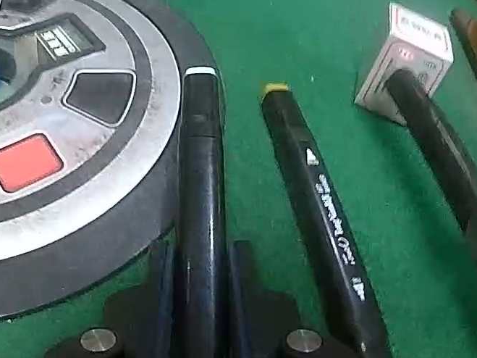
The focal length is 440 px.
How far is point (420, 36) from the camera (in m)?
0.174
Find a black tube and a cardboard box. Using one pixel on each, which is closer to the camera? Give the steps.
Black tube: pixel (356, 323), depth ≈ 11.5 cm
Cardboard box: pixel (416, 42), depth ≈ 17.1 cm
Compare the depths: 11.5 < 17.1
Answer: black tube
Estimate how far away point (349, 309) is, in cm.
11.8
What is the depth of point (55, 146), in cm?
16.0
